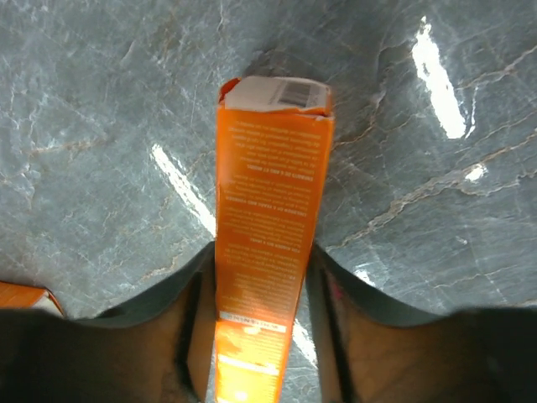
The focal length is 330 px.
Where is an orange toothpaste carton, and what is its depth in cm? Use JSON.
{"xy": [274, 121], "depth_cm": 8.6}
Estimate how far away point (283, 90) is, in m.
0.098
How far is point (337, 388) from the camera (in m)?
0.091
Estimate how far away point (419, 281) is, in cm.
14.8
